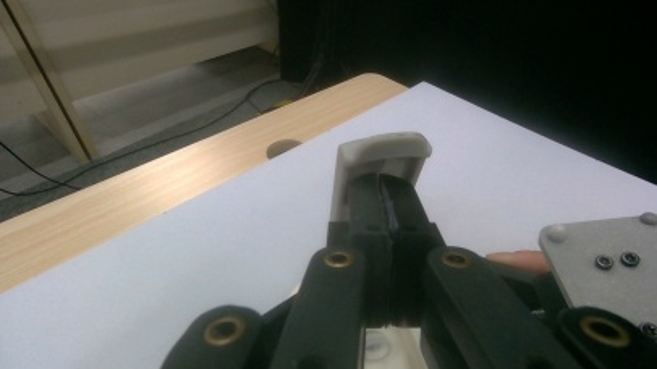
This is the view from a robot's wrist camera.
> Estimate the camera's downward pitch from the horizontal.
43°.
